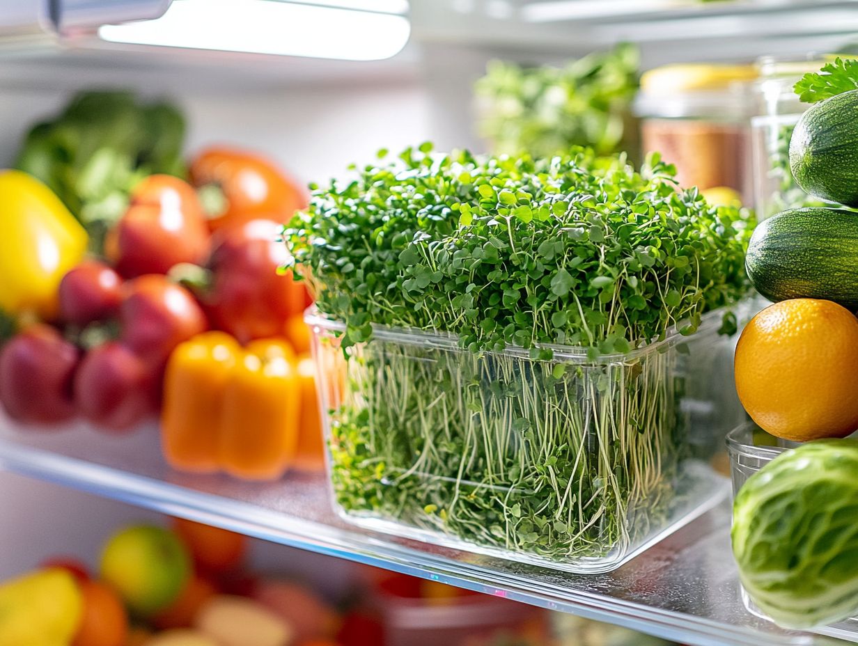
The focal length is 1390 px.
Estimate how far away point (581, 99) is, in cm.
86.9
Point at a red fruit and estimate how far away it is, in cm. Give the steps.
Position in the image: (252, 282)
Edges: (244, 224), (260, 338)
Span in pixels = sqrt((260 - 244)^2 + (338 - 224)^2) = 115 px
True span: about 6.8 cm
Distance from the camera = focal length * true span / span in pixels = 1390 * 6.8 / 115 = 82.2 cm
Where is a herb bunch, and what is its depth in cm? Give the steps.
Position in the image: (521, 250)
Edges: (287, 240), (740, 257)
Span in pixels = sqrt((740 - 287)^2 + (257 - 240)^2) = 453 px
True span: about 19.9 cm
Distance from the camera = focal length * true span / span in pixels = 1390 * 19.9 / 453 = 61.1 cm
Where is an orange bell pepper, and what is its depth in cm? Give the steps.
Position in the image: (232, 406)
Edges: (204, 334), (259, 478)
Span in pixels = sqrt((259 - 204)^2 + (478 - 334)^2) = 154 px
True span: about 8.7 cm
Distance from the camera = focal length * true span / span in pixels = 1390 * 8.7 / 154 = 78.5 cm
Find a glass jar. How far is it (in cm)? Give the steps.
Position in the image: (778, 133)
Edges: (773, 214), (781, 58)
Span in pixels = sqrt((781 - 773)^2 + (214 - 58)^2) = 156 px
True span: about 7.6 cm
Distance from the camera = focal length * true span / span in pixels = 1390 * 7.6 / 156 = 67.7 cm
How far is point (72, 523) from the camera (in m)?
0.953
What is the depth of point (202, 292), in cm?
83.2
